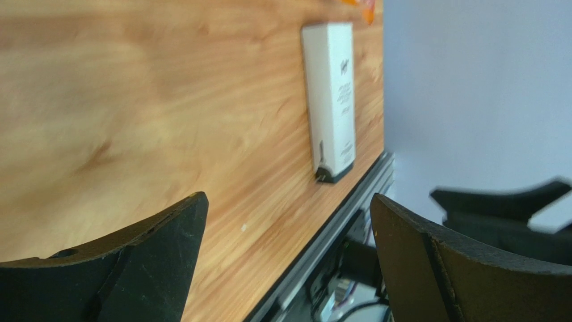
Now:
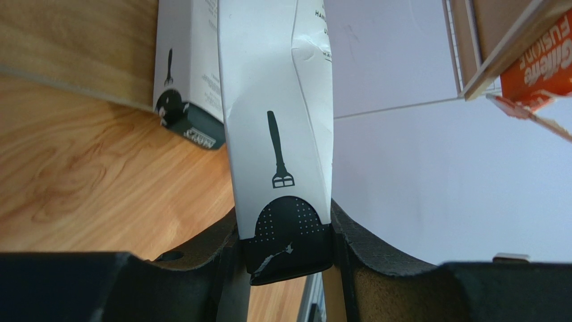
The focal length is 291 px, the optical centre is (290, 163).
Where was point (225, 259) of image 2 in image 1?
on the gripper
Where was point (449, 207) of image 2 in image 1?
[552, 157]
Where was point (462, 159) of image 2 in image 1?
out of view
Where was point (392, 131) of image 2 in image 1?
[502, 47]
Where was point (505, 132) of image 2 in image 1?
out of view
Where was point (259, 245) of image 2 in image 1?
moved
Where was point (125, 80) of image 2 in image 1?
out of view
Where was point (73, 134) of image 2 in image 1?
out of view
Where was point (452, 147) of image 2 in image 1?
out of view
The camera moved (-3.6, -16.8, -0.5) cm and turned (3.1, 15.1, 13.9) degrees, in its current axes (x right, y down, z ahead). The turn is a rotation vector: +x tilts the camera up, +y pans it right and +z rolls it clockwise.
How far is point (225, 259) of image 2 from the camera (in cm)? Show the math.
Same point in image 1: it moves with the camera, so can't triangulate
Depth ≈ 7.4 cm
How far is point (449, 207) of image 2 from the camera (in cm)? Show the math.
Same point in image 1: (552, 157)
Lens distortion: small
With the camera's turn undone = (552, 157) rotated by (-3.1, -15.1, -13.9) degrees = (432, 128)
Parallax in y = 128 − 207 = -79 px
Pixels from centre = 128 − 163 = -35 px
Depth = (focal length × move down − pixels from centre × move ahead) / parallax = (291 × (-16.8) − (-35) × (-0.5)) / (-79) = (-4888.8 − 17.5) / (-79) = -4906.3 / (-79) = 62.1 cm
